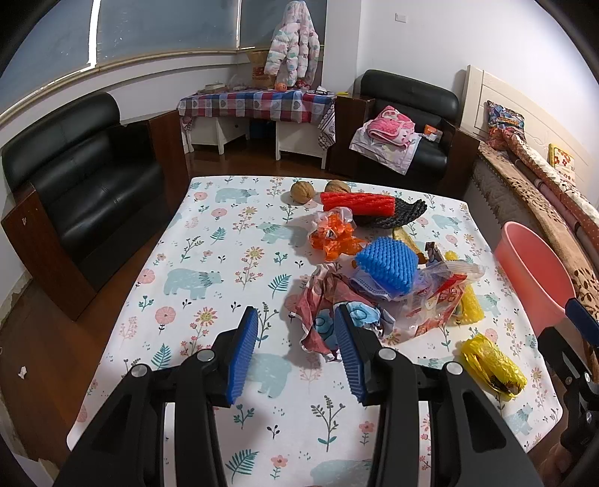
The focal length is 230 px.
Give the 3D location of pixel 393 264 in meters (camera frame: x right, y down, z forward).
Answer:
(0.078, 0.008, 0.176)

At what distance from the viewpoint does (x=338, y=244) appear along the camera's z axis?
0.800 ft

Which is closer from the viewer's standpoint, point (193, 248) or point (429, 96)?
point (193, 248)

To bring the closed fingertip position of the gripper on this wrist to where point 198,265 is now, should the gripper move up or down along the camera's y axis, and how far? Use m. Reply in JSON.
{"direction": "up", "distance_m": 0.022}

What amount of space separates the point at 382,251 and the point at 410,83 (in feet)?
6.120

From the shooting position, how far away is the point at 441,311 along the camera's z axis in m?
0.182

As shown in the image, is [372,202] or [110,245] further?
[110,245]

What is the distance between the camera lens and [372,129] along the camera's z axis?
1141 mm

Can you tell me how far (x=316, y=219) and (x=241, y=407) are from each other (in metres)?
0.201

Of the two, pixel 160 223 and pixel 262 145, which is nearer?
pixel 160 223

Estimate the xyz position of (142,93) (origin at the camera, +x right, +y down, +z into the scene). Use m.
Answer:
(-1.118, -1.158, 1.076)

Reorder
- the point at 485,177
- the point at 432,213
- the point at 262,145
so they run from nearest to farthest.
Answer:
the point at 432,213, the point at 485,177, the point at 262,145

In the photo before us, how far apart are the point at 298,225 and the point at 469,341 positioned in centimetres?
24.6

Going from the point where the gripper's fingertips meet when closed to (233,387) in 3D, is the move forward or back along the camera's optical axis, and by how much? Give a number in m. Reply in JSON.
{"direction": "back", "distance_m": 0.062}

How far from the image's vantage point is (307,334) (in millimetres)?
174

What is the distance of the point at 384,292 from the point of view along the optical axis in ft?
0.582

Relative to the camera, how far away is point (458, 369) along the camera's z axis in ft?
0.200

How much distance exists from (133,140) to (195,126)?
101.6 cm

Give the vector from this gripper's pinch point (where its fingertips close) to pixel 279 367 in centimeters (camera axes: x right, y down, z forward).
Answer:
(-1.4, 5.6, 3.9)

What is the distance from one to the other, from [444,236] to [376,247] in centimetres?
19.5

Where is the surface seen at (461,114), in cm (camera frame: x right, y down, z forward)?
(129.4, -109.8, 122.1)

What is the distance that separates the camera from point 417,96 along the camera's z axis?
4.145 feet

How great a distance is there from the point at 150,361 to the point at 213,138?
1.926 m

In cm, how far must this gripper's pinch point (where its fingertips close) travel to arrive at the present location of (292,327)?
7.3

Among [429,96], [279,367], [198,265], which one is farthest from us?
[429,96]

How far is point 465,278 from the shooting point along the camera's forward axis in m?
0.141

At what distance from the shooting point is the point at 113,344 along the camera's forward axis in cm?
15.5
